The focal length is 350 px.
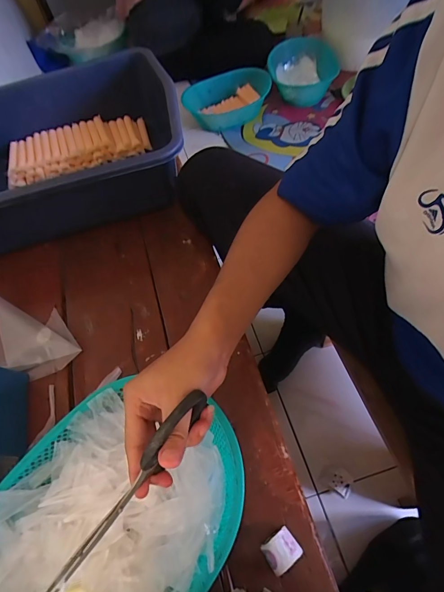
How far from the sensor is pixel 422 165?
26.1cm

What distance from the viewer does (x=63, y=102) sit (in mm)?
872

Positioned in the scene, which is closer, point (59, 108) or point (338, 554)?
point (338, 554)

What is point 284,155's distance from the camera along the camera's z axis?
1.130 meters

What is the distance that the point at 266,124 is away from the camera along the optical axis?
4.248 ft

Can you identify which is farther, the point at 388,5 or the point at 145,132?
the point at 388,5

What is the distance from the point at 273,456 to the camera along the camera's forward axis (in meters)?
0.453

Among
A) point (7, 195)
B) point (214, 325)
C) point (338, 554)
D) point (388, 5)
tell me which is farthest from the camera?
point (388, 5)

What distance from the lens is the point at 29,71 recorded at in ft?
5.745

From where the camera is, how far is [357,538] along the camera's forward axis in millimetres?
636

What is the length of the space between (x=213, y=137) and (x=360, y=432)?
3.497ft

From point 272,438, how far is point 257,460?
3.4 centimetres

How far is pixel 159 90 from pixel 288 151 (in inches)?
17.01

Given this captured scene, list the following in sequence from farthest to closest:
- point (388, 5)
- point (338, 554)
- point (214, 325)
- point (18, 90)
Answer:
point (388, 5) → point (18, 90) → point (338, 554) → point (214, 325)

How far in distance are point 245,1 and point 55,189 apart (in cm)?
137.2

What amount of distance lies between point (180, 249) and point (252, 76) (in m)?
1.046

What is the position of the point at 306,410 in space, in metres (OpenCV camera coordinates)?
(0.186, 0.253, 0.777)

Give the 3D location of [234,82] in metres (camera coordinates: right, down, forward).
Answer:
(0.052, -0.865, 1.424)

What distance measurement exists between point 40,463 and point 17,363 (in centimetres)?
20.2

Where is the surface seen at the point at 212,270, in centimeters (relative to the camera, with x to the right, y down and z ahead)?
(-1.7, -4.5, 61.1)

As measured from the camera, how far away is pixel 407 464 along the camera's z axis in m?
0.560

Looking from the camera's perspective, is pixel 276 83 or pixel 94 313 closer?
pixel 94 313

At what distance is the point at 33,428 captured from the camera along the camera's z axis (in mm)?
502
